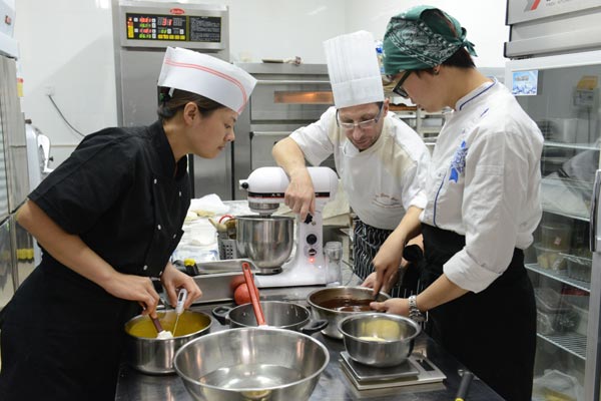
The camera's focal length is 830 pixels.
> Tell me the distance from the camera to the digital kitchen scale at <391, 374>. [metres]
2.00
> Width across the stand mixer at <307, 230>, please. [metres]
0.23
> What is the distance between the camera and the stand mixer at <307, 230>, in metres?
2.73
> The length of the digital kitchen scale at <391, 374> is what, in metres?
0.24
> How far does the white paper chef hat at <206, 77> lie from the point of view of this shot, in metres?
2.27
